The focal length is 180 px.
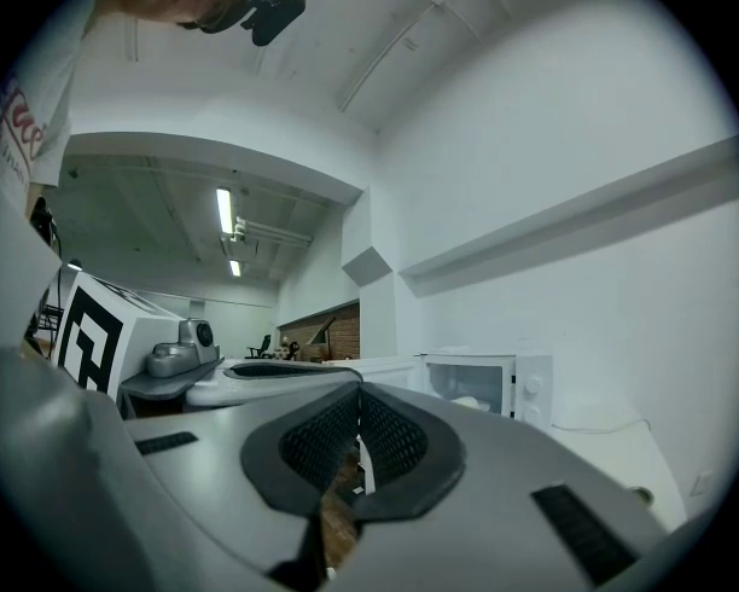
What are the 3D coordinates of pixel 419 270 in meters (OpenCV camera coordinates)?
(0.311, -0.160, 1.103)

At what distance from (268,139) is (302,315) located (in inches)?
101.14

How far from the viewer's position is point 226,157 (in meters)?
0.836

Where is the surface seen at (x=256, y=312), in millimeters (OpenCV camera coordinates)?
(-3664, 544, 5339)

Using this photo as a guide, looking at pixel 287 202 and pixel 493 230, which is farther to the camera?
pixel 287 202

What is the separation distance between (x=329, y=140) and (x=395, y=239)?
3.349 ft

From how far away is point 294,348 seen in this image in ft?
10.223

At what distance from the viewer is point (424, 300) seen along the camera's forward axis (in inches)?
44.55

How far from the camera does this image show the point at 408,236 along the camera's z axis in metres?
1.081

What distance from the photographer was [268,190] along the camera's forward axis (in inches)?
87.33

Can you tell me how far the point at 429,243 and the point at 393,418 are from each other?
984 millimetres

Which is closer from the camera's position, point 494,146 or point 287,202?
point 494,146

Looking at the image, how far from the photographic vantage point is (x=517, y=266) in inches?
27.39

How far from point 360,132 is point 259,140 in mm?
1049

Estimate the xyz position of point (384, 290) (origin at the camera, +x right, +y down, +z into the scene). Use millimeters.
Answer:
(98, -35, 1177)

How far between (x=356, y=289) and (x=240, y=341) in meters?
5.268

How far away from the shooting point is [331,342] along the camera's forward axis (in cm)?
227.6

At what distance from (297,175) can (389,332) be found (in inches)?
49.14

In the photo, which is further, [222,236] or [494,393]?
[222,236]

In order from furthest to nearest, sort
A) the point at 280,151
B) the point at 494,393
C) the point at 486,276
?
the point at 280,151 → the point at 486,276 → the point at 494,393

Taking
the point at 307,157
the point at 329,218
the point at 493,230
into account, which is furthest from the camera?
the point at 329,218

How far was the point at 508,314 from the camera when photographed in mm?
711

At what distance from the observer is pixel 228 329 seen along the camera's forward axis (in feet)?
15.661
